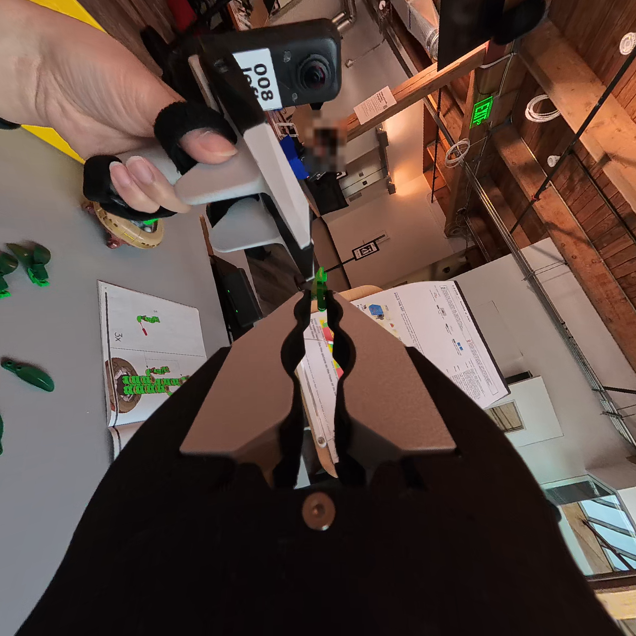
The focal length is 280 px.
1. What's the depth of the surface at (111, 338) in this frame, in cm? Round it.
About 37 centimeters.
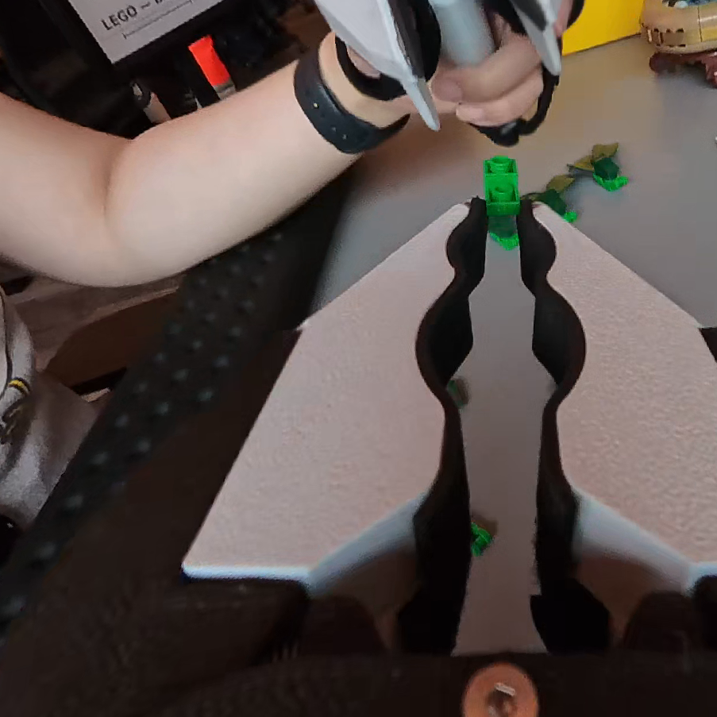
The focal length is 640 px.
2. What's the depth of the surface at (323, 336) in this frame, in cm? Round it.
About 10 centimeters.
